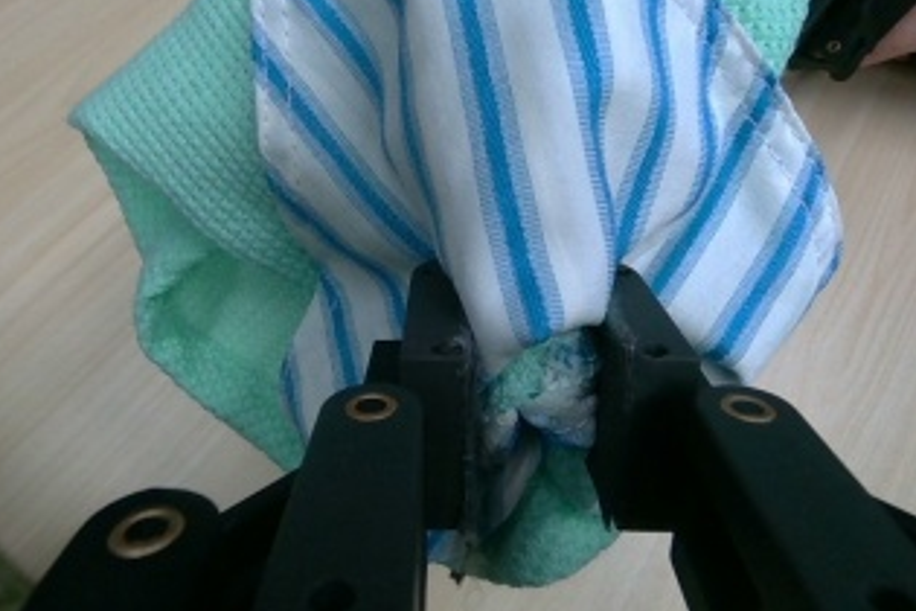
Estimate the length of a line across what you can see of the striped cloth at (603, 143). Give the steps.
Real size ≈ 8.7 cm
Edge pixels: (273, 182), (798, 120)
Apparent size = sqrt((798 - 273)^2 + (182 - 120)^2) = 529 px
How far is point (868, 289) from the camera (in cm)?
29.6
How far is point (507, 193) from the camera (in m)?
0.085
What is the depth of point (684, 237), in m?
0.103
